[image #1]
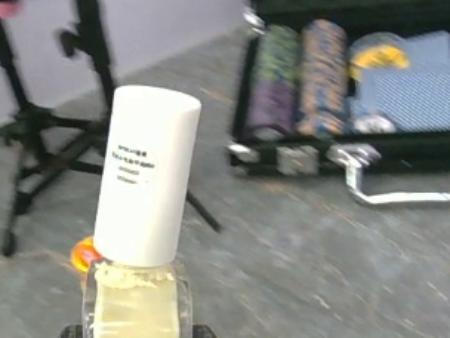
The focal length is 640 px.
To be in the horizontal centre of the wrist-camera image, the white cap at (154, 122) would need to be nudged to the right.
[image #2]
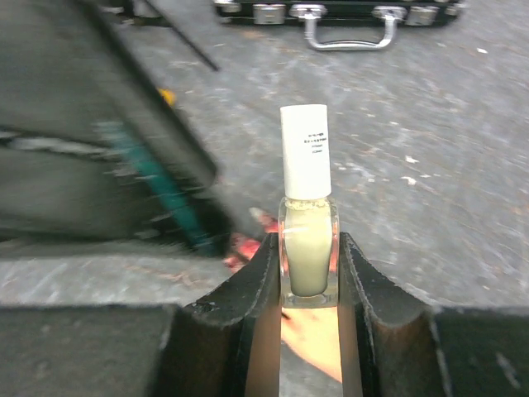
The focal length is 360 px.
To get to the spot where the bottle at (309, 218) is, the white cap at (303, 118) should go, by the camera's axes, 0.1 inches right, 1.3 inches down and 0.1 inches forward.
